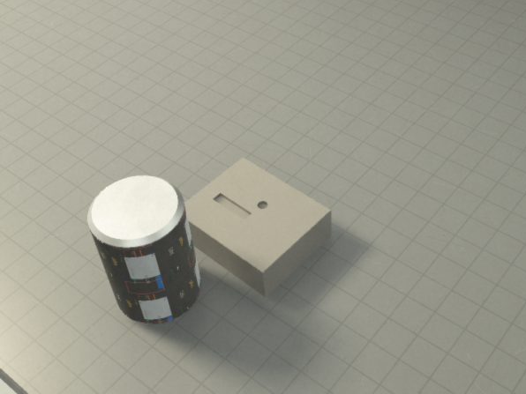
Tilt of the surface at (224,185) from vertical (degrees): 90
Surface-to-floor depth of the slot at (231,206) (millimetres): 4
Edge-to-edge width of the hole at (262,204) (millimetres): 10
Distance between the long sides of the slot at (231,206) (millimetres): 10
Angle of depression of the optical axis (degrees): 47
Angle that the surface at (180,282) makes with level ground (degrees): 90
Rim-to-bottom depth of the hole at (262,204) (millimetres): 4
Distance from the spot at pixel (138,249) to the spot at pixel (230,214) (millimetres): 127
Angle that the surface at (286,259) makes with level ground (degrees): 90
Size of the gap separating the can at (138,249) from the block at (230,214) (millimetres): 17
